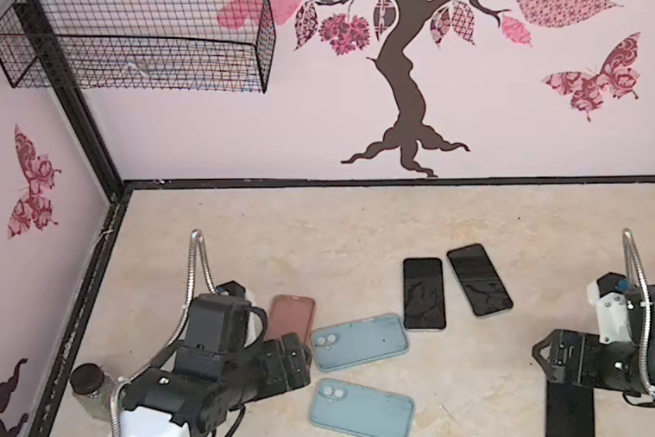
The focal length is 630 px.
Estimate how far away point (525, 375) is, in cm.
97.7
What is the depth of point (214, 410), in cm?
60.6
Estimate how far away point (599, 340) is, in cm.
78.2
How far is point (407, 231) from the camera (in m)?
1.163
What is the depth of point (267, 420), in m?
0.925
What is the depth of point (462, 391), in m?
0.945
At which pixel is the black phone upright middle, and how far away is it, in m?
(422, 278), 1.092 m
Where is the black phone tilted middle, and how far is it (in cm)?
(476, 274), 108.3 cm
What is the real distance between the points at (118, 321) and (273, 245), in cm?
28.7
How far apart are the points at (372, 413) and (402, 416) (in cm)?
4.5
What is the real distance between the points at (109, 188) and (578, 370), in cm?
94.4
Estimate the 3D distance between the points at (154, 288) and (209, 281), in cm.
39.4
